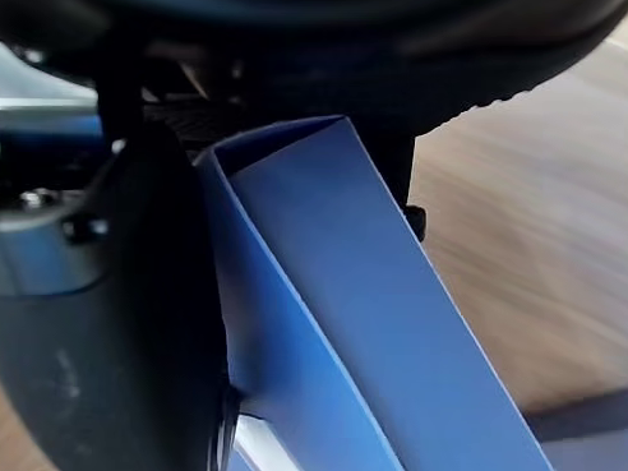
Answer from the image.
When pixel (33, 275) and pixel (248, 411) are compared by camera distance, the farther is pixel (248, 411).
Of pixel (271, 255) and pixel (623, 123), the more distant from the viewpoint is pixel (623, 123).
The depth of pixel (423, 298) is 75 mm.
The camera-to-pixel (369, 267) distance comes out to 71 mm.
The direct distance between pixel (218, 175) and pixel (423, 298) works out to 45 mm.
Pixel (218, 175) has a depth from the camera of 63 mm.
